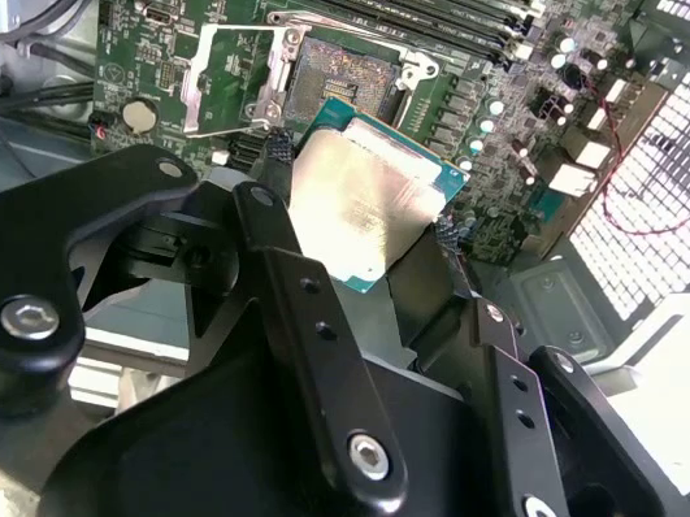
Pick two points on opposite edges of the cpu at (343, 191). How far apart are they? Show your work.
Real size ≈ 4.2 cm
Edge pixels: (294, 162), (419, 236)
Apparent size = √((419 - 294)² + (236 - 162)²) = 145 px
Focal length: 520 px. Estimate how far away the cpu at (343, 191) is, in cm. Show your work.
Depth = focal length × real size / apparent size = 520 × 4.2 / 145 = 15.1 cm
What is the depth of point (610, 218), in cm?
29.1
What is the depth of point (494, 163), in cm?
33.5
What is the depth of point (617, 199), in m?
0.29
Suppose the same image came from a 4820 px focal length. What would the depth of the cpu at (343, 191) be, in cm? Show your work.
Depth = focal length × real size / apparent size = 4820 × 4.2 / 145 = 139.6 cm
